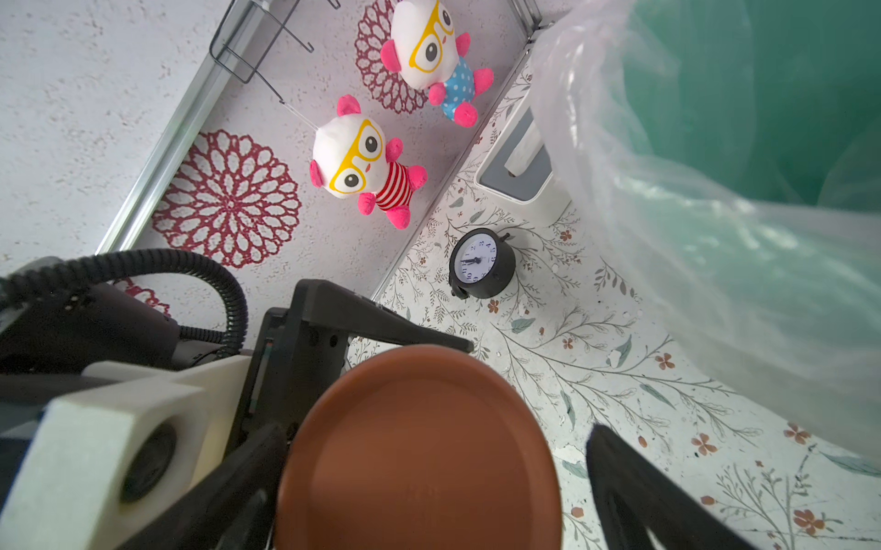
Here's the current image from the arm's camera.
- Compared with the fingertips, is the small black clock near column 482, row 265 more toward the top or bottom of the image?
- The small black clock near column 482, row 265 is nearer the top of the image than the fingertips.
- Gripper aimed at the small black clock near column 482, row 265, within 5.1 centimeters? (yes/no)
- No
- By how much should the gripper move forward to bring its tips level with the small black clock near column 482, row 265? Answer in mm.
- Estimated 315 millimeters.
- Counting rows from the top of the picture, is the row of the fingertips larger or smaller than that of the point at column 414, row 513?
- The row number is smaller for the fingertips.
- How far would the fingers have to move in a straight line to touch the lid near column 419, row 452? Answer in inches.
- Looks like 0.5 inches.
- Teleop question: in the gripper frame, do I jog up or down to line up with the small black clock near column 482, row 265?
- It's down in the gripper's frame.
